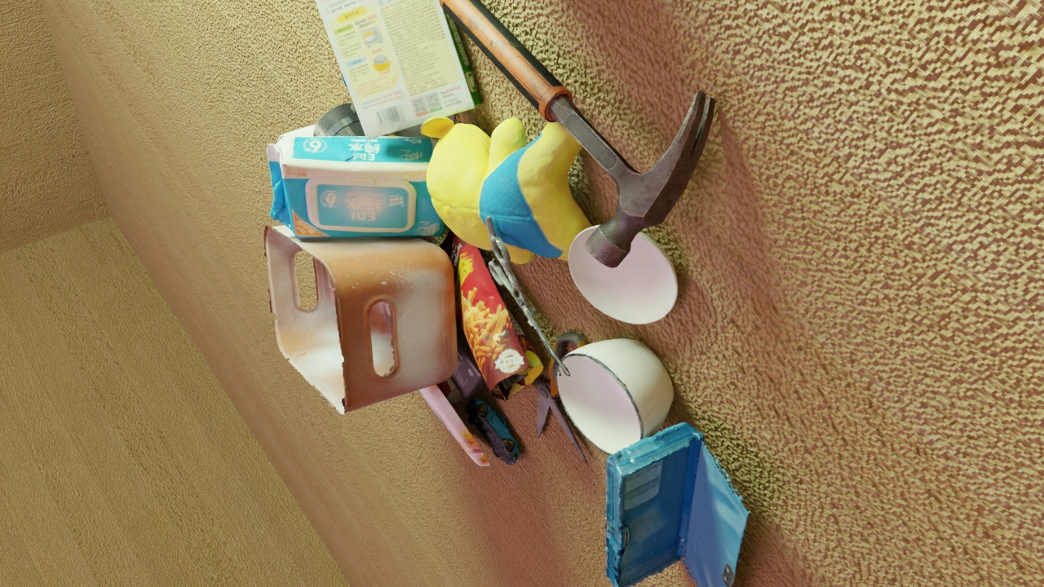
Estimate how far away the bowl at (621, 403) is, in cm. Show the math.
Edge pixels: (590, 343), (637, 441)
Real size parallel to the image plane ≈ 10.6 cm
Apparent size = √((637 - 590)² + (441 - 343)²) = 109 px
Focal length ≈ 750 px
Depth = focal length · real size / apparent size = 750 · 10.6 / 109 = 72.9 cm
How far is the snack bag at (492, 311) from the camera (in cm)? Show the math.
Edge pixels: (456, 237), (454, 403)
Real size parallel to the image plane ≈ 19.4 cm
Apparent size = √((456 - 454)² + (403 - 237)²) = 166 px
Depth = focal length · real size / apparent size = 750 · 19.4 / 166 = 87.7 cm
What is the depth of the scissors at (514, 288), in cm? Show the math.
Edge pixels: (486, 217), (564, 375)
Real size parallel to the image plane ≈ 16.5 cm
Apparent size = √((564 - 486)² + (375 - 217)²) = 176 px
Depth = focal length · real size / apparent size = 750 · 16.5 / 176 = 70.3 cm
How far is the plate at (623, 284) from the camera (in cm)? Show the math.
Edge pixels: (570, 274), (676, 274)
Real size parallel to the image plane ≈ 9.3 cm
Apparent size = 676 - 570 = 106 px
Depth = focal length · real size / apparent size = 750 · 9.3 / 106 = 65.8 cm
